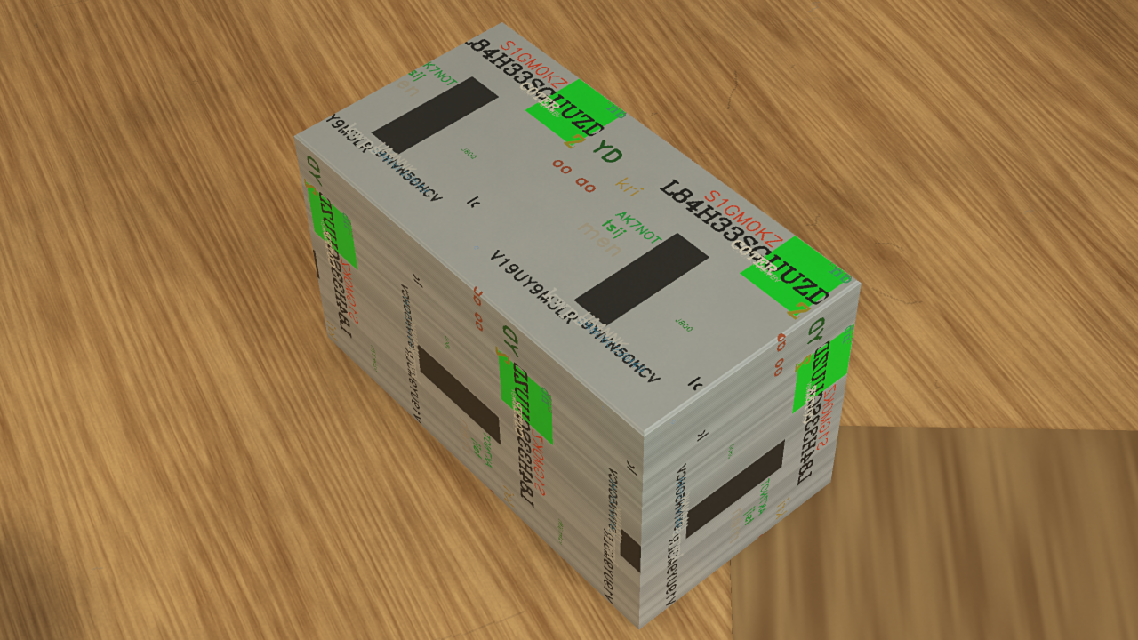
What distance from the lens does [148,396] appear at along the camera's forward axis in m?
0.482

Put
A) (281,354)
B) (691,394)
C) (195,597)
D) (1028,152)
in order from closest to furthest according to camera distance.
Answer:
1. (691,394)
2. (195,597)
3. (281,354)
4. (1028,152)

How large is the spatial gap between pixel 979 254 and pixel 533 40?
162mm

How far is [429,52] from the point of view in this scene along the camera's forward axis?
578 millimetres

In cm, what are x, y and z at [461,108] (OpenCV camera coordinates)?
(-2.6, -5.2, 44.4)

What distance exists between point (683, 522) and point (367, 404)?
0.353 feet

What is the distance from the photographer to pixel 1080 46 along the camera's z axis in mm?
575

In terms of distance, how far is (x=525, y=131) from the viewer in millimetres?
438

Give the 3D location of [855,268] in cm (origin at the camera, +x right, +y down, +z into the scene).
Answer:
(8.1, -1.5, 51.0)

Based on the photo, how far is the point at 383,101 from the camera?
1.463 ft

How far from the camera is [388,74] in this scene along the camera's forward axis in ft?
1.872

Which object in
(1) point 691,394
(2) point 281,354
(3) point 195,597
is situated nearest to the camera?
(1) point 691,394

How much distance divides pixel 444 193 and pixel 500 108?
0.107 ft

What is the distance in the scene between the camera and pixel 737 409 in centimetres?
39.7

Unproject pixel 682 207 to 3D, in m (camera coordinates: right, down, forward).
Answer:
(0.026, -0.026, 0.419)

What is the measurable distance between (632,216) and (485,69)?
0.211 ft

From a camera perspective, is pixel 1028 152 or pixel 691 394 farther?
pixel 1028 152

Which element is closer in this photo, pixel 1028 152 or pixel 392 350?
pixel 392 350

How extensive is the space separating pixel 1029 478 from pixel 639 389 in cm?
13.0

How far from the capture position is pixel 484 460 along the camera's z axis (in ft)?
1.477

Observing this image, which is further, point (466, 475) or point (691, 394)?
point (466, 475)

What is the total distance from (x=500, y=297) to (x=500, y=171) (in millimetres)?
41

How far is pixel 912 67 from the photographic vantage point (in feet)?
1.868
